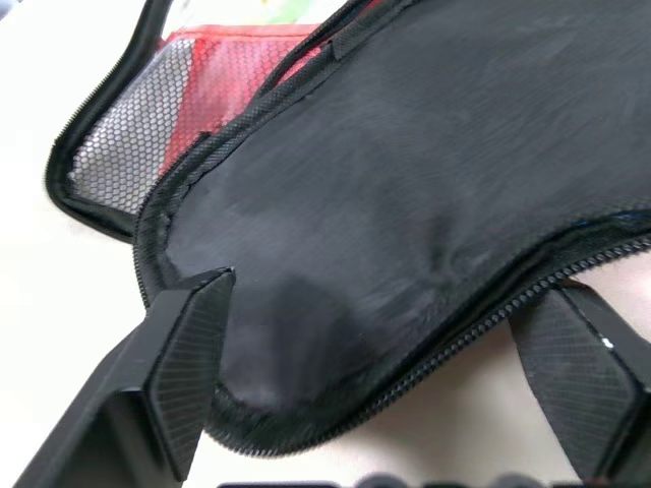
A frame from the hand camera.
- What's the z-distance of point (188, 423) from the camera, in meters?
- 0.073 m
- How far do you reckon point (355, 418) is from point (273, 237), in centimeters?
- 5.8 cm
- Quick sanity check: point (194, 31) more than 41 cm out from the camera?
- no
